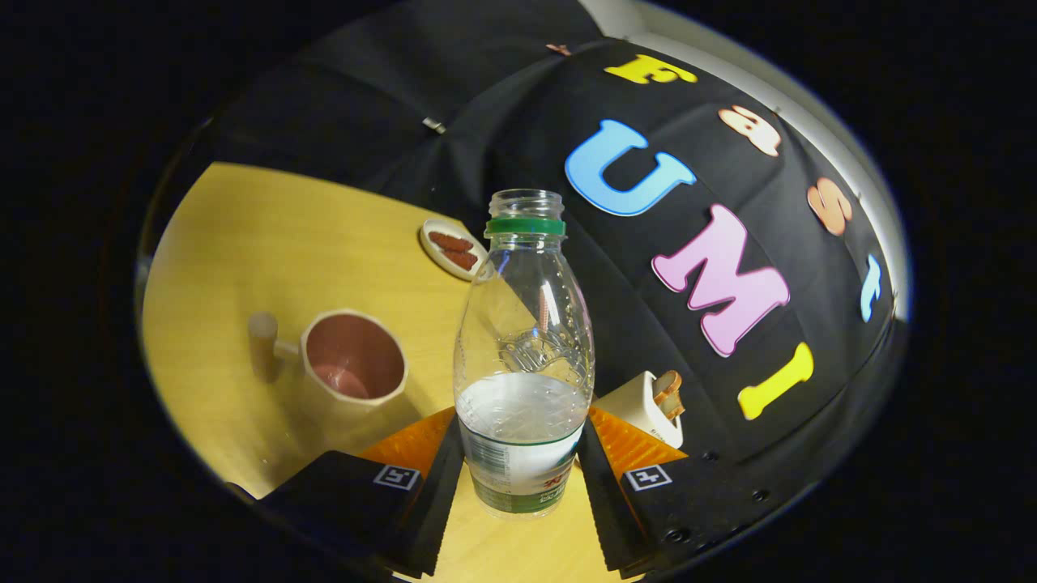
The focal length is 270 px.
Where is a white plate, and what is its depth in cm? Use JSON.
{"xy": [433, 225], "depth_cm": 64.1}
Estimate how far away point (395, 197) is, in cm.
85.5
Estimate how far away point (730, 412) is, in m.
0.499
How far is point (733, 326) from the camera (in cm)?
50.3
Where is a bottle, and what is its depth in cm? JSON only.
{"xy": [523, 349], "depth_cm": 9.2}
